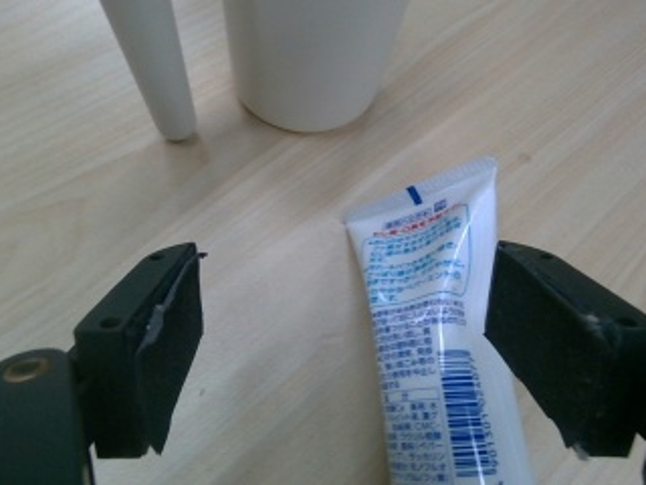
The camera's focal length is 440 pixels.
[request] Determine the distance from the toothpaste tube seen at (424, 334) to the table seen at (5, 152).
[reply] 0.186 m
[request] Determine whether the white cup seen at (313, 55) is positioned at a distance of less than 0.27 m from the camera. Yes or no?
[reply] Yes
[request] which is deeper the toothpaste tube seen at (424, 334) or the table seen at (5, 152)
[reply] The table
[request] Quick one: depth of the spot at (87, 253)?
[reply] 0.168 m
